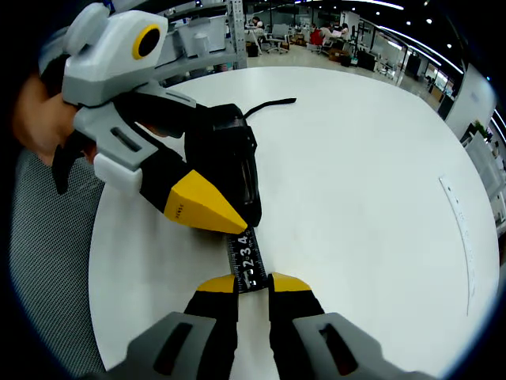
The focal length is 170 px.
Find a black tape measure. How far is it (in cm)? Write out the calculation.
Location: (245, 259)
Edge pixels: (230, 265), (260, 256)
Apparent size = √((260 − 230)² + (265 − 256)²) = 31 px
True size ≈ 2.2 cm
Depth = focal length × true size / apparent size = 170 × 2.2 / 31 = 12.1 cm
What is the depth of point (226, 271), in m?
0.128
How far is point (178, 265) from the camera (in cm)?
13.1
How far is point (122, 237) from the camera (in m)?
0.144
